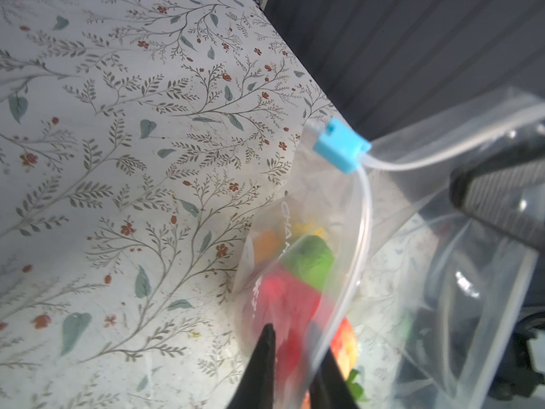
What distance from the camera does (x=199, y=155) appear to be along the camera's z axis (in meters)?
0.340

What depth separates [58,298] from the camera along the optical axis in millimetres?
228

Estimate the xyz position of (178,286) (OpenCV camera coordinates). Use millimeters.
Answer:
(-106, 88, 270)

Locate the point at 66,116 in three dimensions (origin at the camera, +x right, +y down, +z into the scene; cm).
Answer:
(-23.8, -9.6, 28.7)

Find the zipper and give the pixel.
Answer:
(365, 212)

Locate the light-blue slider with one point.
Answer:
(341, 146)

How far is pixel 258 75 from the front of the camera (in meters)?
0.453

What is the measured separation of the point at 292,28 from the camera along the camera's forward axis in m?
0.582

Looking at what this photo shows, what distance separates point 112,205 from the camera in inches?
10.74

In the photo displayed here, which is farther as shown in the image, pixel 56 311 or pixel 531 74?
pixel 531 74

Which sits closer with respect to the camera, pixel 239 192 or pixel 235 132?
pixel 239 192

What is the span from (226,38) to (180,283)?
42.6cm

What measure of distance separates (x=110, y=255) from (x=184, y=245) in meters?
0.071

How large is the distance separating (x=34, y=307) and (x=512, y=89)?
27.48 inches

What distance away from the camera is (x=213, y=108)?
0.380 m

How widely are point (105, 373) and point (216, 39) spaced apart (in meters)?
0.489

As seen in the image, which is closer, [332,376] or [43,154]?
[332,376]

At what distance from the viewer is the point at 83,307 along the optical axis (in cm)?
23.2

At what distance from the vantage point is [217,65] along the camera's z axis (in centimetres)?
41.7
